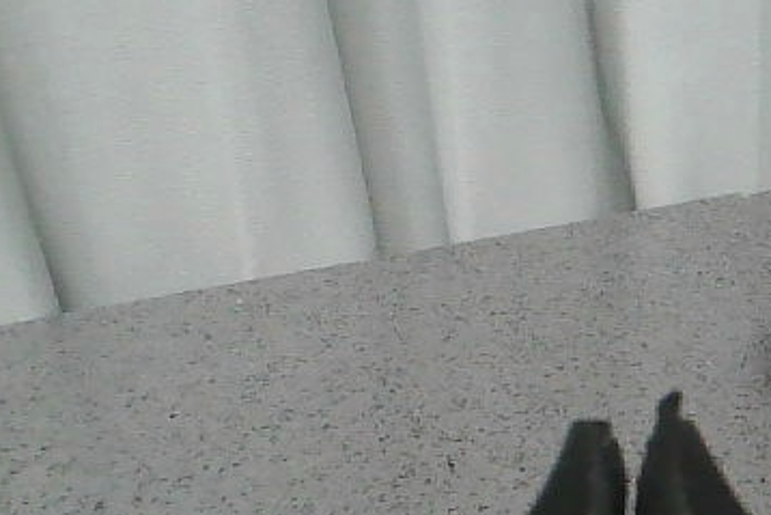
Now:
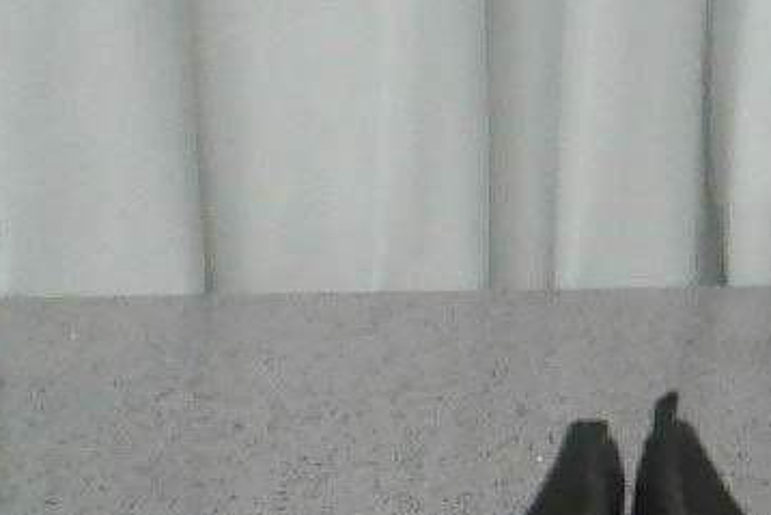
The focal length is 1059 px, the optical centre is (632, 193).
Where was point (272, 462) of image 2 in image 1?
out of view
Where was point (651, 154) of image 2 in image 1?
[535, 86]
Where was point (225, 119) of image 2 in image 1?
[37, 115]
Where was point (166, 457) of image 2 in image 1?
out of view
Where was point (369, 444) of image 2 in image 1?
[251, 506]
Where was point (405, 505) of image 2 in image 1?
out of view
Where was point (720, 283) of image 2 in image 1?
[629, 203]
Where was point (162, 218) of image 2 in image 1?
out of view
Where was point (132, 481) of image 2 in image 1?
out of view
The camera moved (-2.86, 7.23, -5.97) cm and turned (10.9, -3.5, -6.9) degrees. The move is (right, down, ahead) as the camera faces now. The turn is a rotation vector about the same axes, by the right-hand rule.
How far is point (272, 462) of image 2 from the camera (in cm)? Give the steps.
In image 1: out of view, so can't triangulate
Depth ≈ 42.9 cm
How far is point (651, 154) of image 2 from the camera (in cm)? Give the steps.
In image 1: (535, 86)
Lens distortion: small
Corrected for the turn = (535, 86) rotated by (-10.9, 3.5, 6.9) degrees = (601, 281)
Shift in y = 281 - 154 = 127 px
Pixels from centre = 281 - 193 = 88 px
Depth = (focal length × move down - pixels from centre × move ahead) / shift = (1059 × 7.23 - 88 × (-5.97)) / 127 = (7656.57 - (-525.36)) / 127 = 8181.93 / 127 = 64.4 cm
